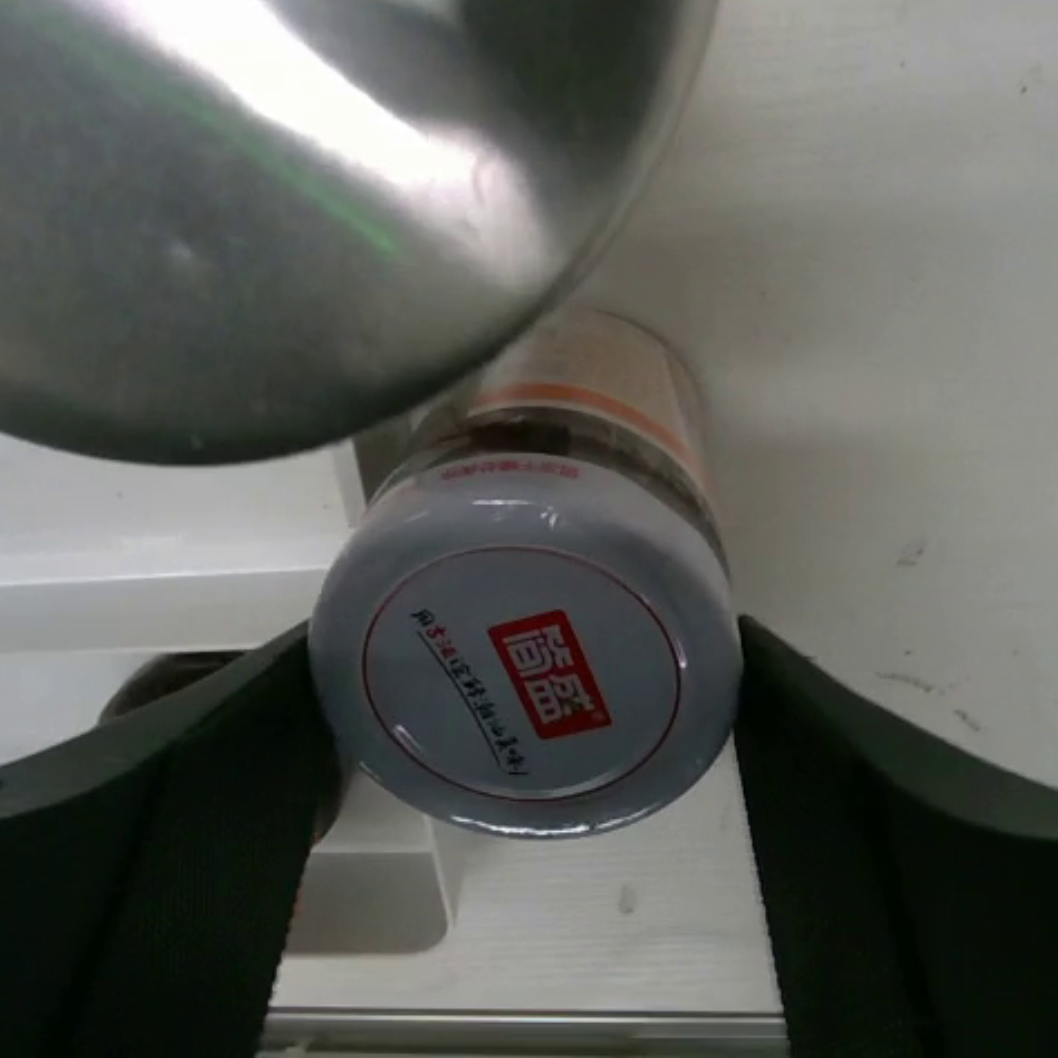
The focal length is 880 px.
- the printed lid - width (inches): 2
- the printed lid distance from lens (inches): 5
